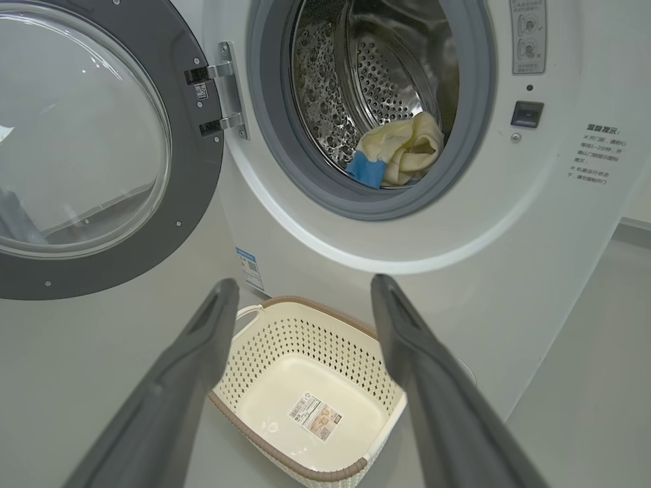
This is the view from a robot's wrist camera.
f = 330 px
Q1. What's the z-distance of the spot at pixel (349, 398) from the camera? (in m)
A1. 0.580

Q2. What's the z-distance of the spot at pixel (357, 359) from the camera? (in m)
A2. 0.571

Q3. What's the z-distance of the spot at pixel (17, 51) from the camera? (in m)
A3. 0.308

